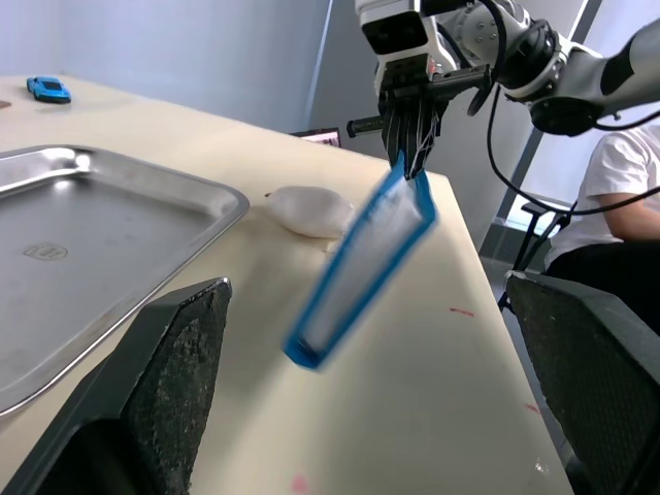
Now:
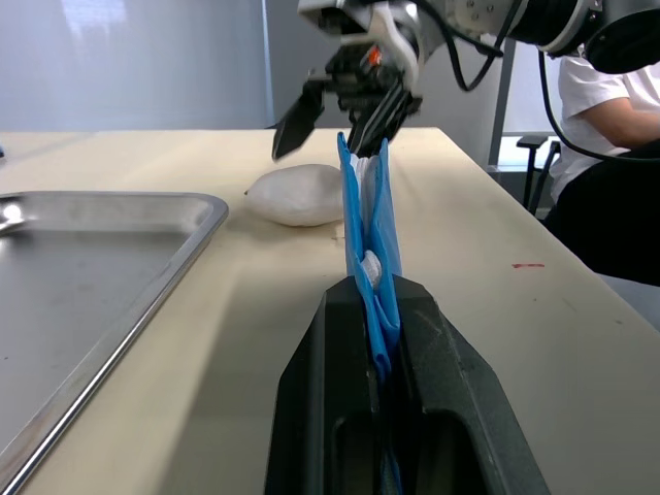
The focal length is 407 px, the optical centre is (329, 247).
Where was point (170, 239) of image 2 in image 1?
[198, 218]
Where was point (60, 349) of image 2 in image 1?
[109, 278]
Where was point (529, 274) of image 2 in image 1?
[458, 318]
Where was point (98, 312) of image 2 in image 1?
[138, 260]
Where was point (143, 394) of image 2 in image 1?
hidden
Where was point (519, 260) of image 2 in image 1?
[457, 305]
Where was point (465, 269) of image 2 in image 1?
[413, 302]
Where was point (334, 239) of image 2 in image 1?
[324, 252]
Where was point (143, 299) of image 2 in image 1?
[175, 260]
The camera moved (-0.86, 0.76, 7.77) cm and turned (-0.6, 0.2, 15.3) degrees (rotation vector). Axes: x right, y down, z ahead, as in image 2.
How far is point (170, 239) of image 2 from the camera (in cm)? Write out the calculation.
In image 1: (198, 218)
Lens distortion: small
With the camera's turn undone = (198, 218) rotated by (0.6, -0.2, -15.3) degrees = (193, 250)
Shift in x = 193 − 170 = 23 px
Pixels from centre = 193 − 329 = -136 px
Depth = (focal length × move right − pixels from centre × move ahead) ÷ shift = (407 × (-0.86) − (-136) × 7.77) ÷ 23 = (-350.02 − (-1056.72)) ÷ 23 = 706.7 ÷ 23 = 30.7 cm
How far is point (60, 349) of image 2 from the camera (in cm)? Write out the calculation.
In image 1: (109, 278)
Lens distortion: small
With the camera's turn undone = (109, 278) rotated by (0.6, -0.2, -15.3) degrees = (123, 331)
Shift in x = 123 − 60 = 63 px
Pixels from centre = 123 − 329 = -206 px
Depth = (focal length × move right − pixels from centre × move ahead) ÷ shift = (407 × (-0.86) − (-206) × 7.77) ÷ 63 = (-350.02 − (-1600.62)) ÷ 63 = 1250.6 ÷ 63 = 19.9 cm
